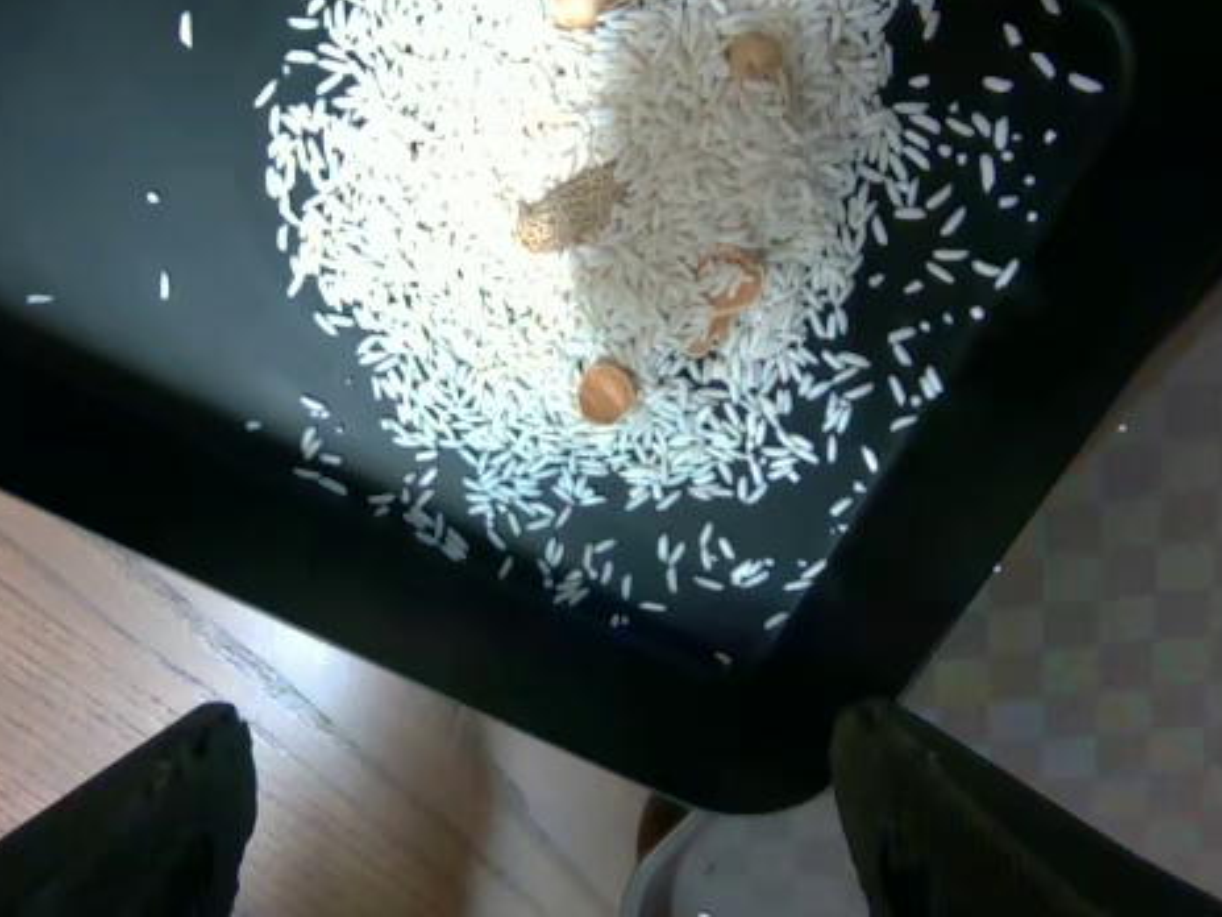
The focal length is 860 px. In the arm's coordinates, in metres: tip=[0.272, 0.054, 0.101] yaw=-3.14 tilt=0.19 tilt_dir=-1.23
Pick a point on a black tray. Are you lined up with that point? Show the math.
Black tray: pixel (11, 399)
Going straight down, the gripper lands at: (562, 463)
Offset right in the image ~ -0.126 m
Offset up in the image ~ 0.014 m
Image right, in the arm's axes = (cos(yaw), sin(yaw)) = (cos(-3.14), sin(-3.14)) = (-1.000, -0.002)
Image up, in the arm's axes = (-sin(yaw), cos(yaw)) = (0.002, -1.000)
Move = offset right * image right + offset up * image up = -0.126 * (-1.000, -0.002) + 0.014 * (0.002, -1.000) = (0.126, -0.014) m
Target = tip + move = (0.272, 0.054) + (0.126, -0.014) = (0.398, 0.040) m
Distance to move = sqrt(0.126**2 + (-0.014)**2) = 0.127 m
Lined up (within 0.02 m)? 0.127 >= 0.02, so no
